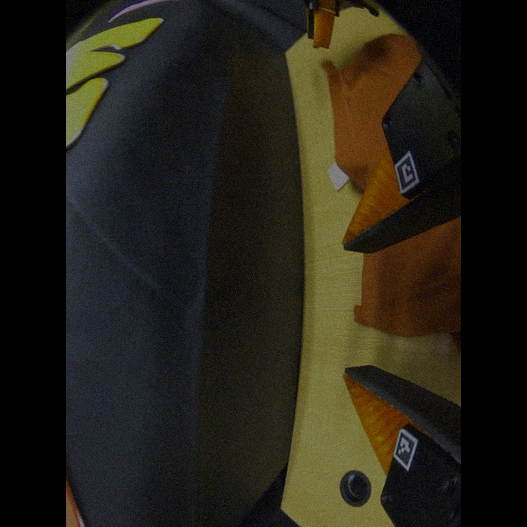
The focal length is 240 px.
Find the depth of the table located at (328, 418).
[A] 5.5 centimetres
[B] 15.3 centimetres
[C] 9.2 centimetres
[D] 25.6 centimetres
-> D
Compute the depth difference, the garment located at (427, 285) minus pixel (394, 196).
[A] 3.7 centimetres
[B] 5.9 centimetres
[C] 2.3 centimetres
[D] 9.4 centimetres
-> D
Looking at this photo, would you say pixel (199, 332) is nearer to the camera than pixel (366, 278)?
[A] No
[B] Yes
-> B
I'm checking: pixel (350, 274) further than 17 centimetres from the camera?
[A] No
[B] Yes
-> B
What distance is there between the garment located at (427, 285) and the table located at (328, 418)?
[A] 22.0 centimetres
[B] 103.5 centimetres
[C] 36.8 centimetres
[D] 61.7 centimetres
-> A
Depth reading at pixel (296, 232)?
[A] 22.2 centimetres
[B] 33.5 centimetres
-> B
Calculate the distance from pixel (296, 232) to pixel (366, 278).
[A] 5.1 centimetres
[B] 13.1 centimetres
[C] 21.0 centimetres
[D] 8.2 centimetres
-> B
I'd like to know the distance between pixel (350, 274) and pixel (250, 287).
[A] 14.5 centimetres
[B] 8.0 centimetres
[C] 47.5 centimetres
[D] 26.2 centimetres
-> A
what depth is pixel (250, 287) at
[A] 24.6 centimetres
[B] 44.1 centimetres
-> A
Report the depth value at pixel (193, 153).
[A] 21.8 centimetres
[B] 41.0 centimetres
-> A
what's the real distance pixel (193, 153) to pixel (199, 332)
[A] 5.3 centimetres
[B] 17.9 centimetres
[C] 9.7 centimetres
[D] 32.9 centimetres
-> B
